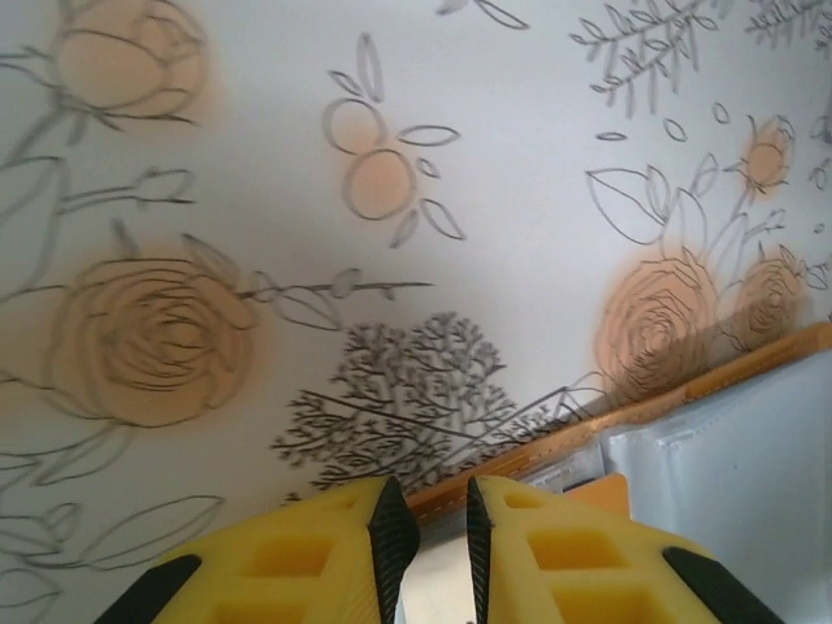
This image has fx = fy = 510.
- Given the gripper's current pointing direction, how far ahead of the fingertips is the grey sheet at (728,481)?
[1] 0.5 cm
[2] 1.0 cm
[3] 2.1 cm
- 3
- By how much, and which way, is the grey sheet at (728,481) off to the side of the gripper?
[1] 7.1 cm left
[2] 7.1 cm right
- 2
